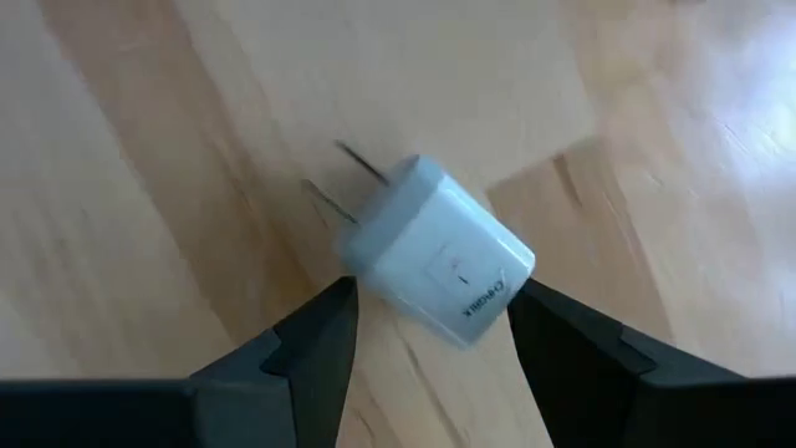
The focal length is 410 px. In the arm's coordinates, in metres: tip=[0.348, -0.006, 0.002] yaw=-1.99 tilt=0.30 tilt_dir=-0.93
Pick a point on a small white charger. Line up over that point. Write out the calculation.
Small white charger: at (434, 264)
Going straight down, the gripper lands at: (438, 293)
Offset right in the picture ≈ -0.005 m
Offset up in the picture ≈ 0.012 m
Picture right, in the arm's axes = (cos(yaw), sin(yaw)) = (cos(-1.99), sin(-1.99)) = (-0.407, -0.913)
Picture up, in the arm's axes = (-sin(yaw), cos(yaw)) = (0.913, -0.407)
Move = offset right × picture right + offset up × picture up = -0.005 × (-0.407, -0.913) + 0.012 × (0.913, -0.407) = (0.013, 0.000) m
New position = tip + move = (0.348, -0.006) + (0.013, 0.000) = (0.361, -0.006) m
Distance to move = √(0.013² + 0.000²) = 0.013 m
Already lined up (within 0.02 m)? 0.013 < 0.02, so yes
